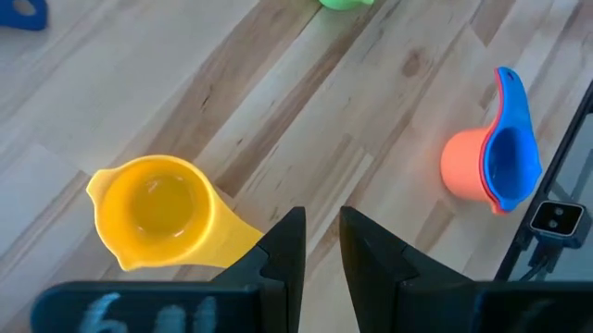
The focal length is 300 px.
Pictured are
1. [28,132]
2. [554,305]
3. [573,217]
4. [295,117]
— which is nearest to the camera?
[554,305]

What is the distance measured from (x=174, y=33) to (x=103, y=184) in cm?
12.9

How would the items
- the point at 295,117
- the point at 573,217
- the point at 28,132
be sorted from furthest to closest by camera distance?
the point at 573,217
the point at 295,117
the point at 28,132

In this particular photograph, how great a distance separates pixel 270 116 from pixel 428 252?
0.226 metres

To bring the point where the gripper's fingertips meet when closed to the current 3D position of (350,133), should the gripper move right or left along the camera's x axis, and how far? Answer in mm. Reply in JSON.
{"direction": "right", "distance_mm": 41}

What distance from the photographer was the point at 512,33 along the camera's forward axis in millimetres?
378

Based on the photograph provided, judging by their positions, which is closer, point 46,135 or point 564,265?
point 46,135

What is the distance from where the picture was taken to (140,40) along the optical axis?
0.226m

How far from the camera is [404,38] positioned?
31.5cm

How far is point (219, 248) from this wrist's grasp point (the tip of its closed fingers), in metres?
0.125

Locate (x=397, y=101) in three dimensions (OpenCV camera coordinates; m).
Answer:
(0.104, -0.071, 0.312)

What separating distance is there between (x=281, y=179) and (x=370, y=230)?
18.6cm

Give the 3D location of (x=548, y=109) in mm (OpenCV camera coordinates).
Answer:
(341, -81, 405)

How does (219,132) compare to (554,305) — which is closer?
(554,305)

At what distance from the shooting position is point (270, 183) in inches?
10.33

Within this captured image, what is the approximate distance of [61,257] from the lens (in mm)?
207

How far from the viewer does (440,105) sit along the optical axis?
33.4 cm

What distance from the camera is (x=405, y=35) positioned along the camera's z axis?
316 mm

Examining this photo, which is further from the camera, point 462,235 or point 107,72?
point 462,235

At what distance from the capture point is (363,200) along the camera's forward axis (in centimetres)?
29.7

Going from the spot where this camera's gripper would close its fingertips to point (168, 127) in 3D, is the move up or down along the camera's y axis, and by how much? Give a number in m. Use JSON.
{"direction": "up", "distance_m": 0.052}

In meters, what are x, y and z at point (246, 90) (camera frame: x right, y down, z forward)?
(-0.045, -0.067, 0.255)

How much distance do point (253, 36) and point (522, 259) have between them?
0.407 m

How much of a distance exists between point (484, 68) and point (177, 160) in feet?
1.190

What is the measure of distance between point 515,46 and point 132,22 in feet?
1.423

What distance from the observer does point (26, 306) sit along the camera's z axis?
0.657ft

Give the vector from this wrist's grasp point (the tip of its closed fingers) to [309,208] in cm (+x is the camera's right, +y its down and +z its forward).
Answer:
(0.0, 1.7, 16.6)
